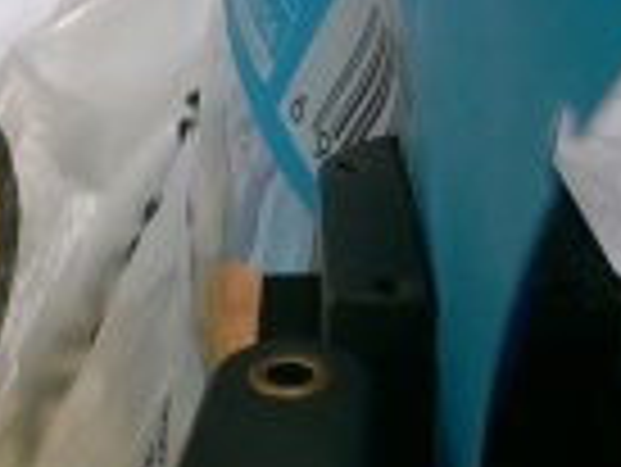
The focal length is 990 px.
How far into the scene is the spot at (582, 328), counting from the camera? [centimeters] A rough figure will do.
About 8 centimeters
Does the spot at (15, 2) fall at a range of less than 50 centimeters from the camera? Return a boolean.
True
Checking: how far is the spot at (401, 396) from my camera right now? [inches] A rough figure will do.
About 3 inches
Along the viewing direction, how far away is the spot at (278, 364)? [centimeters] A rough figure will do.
About 8 centimeters
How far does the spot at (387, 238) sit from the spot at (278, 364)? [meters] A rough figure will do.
About 0.02 meters
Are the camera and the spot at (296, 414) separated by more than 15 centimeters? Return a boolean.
False
